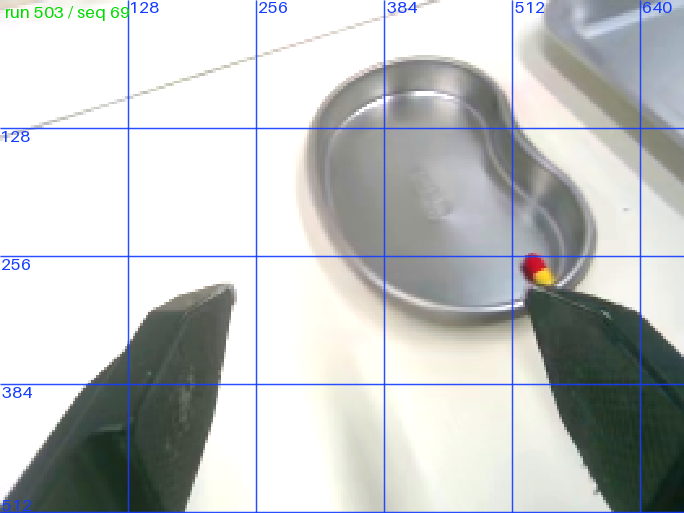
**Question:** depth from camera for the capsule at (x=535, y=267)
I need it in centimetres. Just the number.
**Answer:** 18.6

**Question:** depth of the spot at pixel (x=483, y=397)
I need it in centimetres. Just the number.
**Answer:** 16.6

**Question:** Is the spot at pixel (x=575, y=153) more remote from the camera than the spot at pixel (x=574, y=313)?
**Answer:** Yes

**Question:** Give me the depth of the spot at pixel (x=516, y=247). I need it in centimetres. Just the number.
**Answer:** 19.9

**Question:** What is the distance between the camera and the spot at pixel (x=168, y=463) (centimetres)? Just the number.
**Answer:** 6.3

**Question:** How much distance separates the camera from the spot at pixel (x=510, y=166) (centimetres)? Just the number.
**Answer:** 21.8

